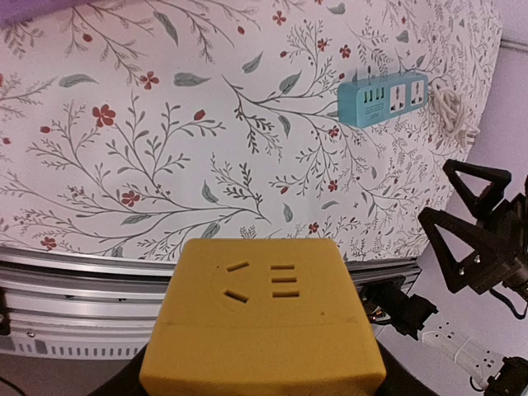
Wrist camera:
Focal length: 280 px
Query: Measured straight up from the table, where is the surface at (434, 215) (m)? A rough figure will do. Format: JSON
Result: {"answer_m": 0.16}
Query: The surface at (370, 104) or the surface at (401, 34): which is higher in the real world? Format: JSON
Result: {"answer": "surface at (370, 104)"}
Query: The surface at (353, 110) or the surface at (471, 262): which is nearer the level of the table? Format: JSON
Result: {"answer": "surface at (353, 110)"}
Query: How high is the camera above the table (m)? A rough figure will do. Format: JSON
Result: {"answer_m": 0.24}
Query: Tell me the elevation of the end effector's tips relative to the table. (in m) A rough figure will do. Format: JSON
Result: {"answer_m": 0.19}
